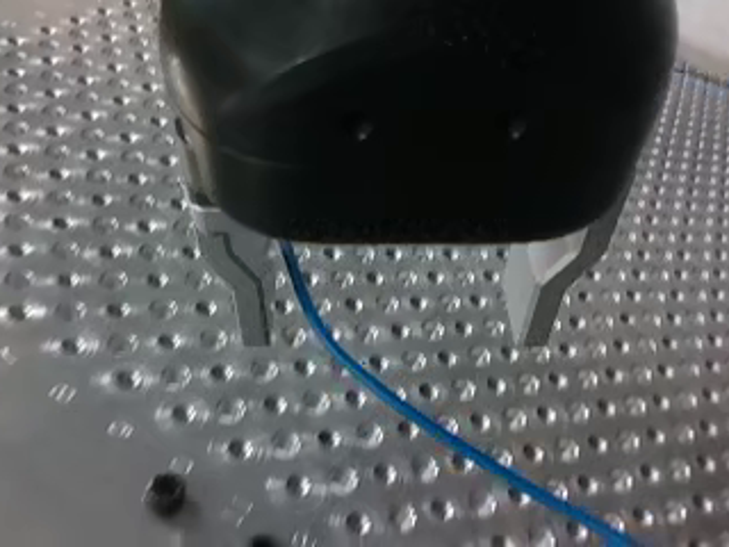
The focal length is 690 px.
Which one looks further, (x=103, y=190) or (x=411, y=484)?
(x=103, y=190)

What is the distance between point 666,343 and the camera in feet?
1.01

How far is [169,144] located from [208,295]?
8.9 cm

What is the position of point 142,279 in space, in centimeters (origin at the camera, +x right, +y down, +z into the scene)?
(-7.6, 0.2, 23.5)

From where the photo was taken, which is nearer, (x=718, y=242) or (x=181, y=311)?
(x=181, y=311)

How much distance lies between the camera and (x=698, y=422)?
0.894ft

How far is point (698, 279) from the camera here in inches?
13.90

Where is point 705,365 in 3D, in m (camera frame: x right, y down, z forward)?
(0.145, 0.040, 0.301)

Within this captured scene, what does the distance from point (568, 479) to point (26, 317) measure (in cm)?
18.1

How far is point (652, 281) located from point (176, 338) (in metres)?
0.23

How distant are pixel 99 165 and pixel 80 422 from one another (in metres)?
0.12

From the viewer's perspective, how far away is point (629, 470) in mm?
242

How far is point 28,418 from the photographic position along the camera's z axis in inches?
7.29

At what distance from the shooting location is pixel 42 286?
0.22m

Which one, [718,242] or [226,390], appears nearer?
[226,390]

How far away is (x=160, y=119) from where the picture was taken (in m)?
0.31

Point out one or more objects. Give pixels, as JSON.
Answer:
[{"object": "cable", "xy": [365, 379]}]

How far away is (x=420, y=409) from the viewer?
232 millimetres
